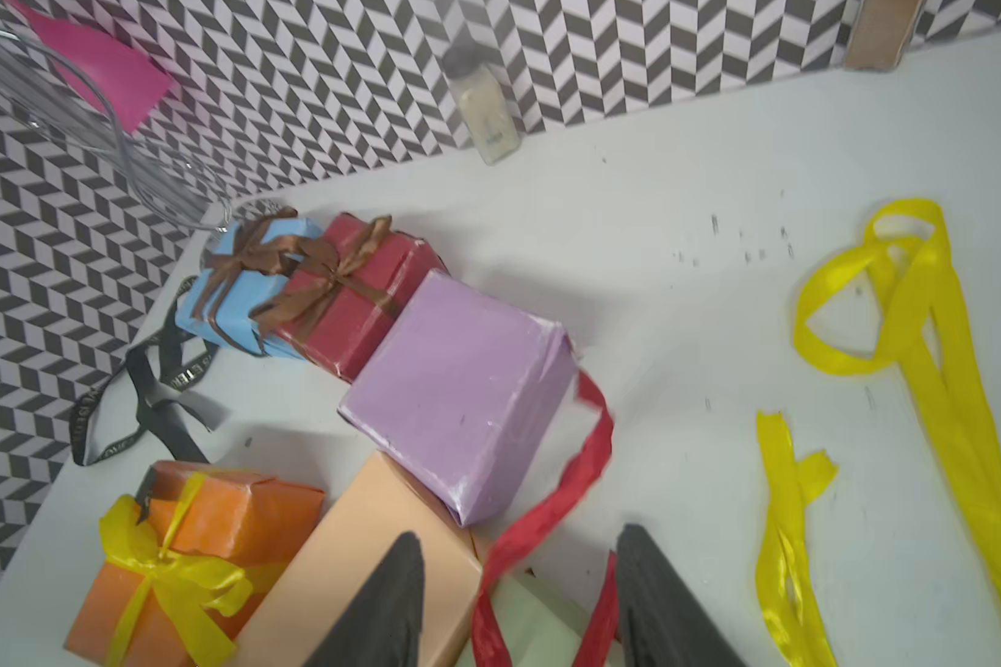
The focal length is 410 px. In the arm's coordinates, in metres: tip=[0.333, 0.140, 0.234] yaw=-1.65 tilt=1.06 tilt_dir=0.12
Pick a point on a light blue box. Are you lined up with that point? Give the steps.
Light blue box: pixel (255, 287)
Going straight down, the gripper lands at: (609, 579)
Gap right in the image ≈ -0.307 m
Gap up in the image ≈ 0.231 m
Image right, in the arm's axes = (cos(yaw), sin(yaw)) = (cos(-1.65), sin(-1.65)) = (-0.079, -0.997)
Image up, in the arm's axes = (-sin(yaw), cos(yaw)) = (0.997, -0.079)
Move = gap right × image right + gap up × image up = -0.307 × (-0.079, -0.997) + 0.231 × (0.997, -0.079) = (0.255, 0.288) m
Target = tip + move = (0.333, 0.140) + (0.255, 0.288) = (0.588, 0.428) m
Length of the move = √(0.255² + 0.288²) = 0.385 m
Lined up (within 0.02 m)? 0.385 ≥ 0.02, so no
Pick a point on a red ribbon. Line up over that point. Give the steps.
Red ribbon: pixel (585, 467)
Going straight down, the gripper lands at: (609, 579)
Gap right in the image ≈ -0.007 m
Gap up in the image ≈ 0.068 m
Image right, in the arm's axes = (cos(yaw), sin(yaw)) = (cos(-1.65), sin(-1.65)) = (-0.079, -0.997)
Image up, in the arm's axes = (-sin(yaw), cos(yaw)) = (0.997, -0.079)
Move = gap right × image right + gap up × image up = -0.007 × (-0.079, -0.997) + 0.068 × (0.997, -0.079) = (0.068, 0.002) m
Target = tip + move = (0.333, 0.140) + (0.068, 0.002) = (0.401, 0.142) m
Length of the move = √(0.068² + 0.002²) = 0.068 m
Lined up to begin with (within 0.02 m)? 0.068 ≥ 0.02, so no
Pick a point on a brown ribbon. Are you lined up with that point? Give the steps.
Brown ribbon: pixel (304, 305)
Going straight down, the gripper lands at: (609, 579)
Gap right in the image ≈ -0.234 m
Gap up in the image ≈ 0.196 m
Image right, in the arm's axes = (cos(yaw), sin(yaw)) = (cos(-1.65), sin(-1.65)) = (-0.079, -0.997)
Image up, in the arm's axes = (-sin(yaw), cos(yaw)) = (0.997, -0.079)
Move = gap right × image right + gap up × image up = -0.234 × (-0.079, -0.997) + 0.196 × (0.997, -0.079) = (0.214, 0.218) m
Target = tip + move = (0.333, 0.140) + (0.214, 0.218) = (0.547, 0.358) m
Length of the move = √(0.214² + 0.218²) = 0.305 m
Lined up (within 0.02 m)? 0.305 ≥ 0.02, so no
